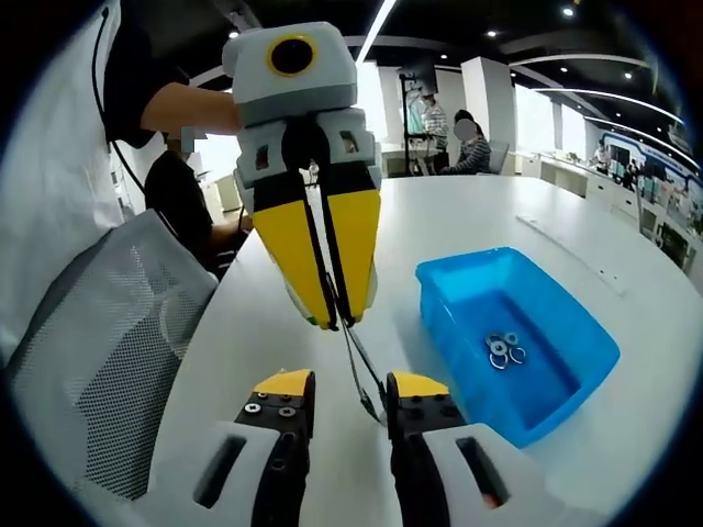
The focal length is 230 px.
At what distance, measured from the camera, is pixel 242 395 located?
155 mm

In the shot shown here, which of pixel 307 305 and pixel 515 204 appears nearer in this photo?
pixel 307 305

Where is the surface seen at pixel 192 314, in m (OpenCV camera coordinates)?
(-0.217, 0.062, 0.256)

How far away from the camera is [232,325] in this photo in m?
0.230

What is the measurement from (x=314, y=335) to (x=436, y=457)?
176 mm

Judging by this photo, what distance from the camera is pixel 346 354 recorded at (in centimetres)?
18.9

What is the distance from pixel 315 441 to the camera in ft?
0.404

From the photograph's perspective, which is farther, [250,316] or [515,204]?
[515,204]

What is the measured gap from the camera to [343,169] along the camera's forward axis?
9.5cm

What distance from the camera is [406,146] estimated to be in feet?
5.723

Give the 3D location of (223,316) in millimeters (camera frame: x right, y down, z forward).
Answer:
(-156, 58, 245)

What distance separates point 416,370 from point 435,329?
0.037 meters

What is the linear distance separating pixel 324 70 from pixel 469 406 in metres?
0.233

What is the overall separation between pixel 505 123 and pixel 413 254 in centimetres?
451.9

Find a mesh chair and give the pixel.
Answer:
(121,329)

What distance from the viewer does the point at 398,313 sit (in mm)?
224

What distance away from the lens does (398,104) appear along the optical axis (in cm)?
349.4

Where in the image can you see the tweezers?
[367, 402]

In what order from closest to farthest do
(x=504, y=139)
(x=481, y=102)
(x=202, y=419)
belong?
(x=202, y=419) → (x=481, y=102) → (x=504, y=139)
